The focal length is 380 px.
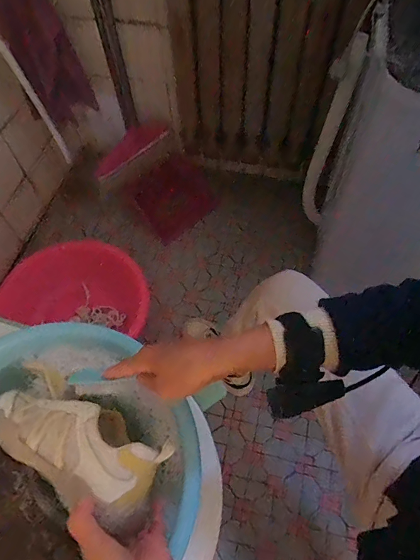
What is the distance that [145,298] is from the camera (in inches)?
40.42

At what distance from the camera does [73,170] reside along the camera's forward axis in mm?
1121

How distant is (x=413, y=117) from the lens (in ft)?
1.706

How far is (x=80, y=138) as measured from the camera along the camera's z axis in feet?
3.457

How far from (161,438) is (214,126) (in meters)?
0.807

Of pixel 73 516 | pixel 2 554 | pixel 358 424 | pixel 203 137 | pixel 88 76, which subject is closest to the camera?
pixel 73 516

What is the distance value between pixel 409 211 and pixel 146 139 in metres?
0.729

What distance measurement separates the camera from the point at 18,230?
1.107 m

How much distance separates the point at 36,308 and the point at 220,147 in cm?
67.8

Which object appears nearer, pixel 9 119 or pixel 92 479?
pixel 92 479

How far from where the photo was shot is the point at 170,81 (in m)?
0.991

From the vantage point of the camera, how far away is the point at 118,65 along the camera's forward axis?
89.1cm

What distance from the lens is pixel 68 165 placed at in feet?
3.627

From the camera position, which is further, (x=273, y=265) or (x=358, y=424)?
(x=273, y=265)

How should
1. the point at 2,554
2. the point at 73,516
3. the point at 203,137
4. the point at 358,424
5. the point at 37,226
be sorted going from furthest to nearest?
the point at 37,226 > the point at 203,137 > the point at 358,424 > the point at 2,554 > the point at 73,516

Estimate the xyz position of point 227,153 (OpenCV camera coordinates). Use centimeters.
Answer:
(4.8, -35.7, 106.2)

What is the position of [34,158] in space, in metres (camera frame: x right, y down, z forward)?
(-0.490, -0.339, 1.057)

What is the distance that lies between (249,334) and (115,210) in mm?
935

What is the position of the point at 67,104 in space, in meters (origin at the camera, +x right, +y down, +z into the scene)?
(-0.363, -0.448, 0.963)

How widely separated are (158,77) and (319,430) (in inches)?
36.54

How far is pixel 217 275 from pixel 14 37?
742 millimetres

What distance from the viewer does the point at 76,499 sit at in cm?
34.7

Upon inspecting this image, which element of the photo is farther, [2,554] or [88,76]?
[88,76]
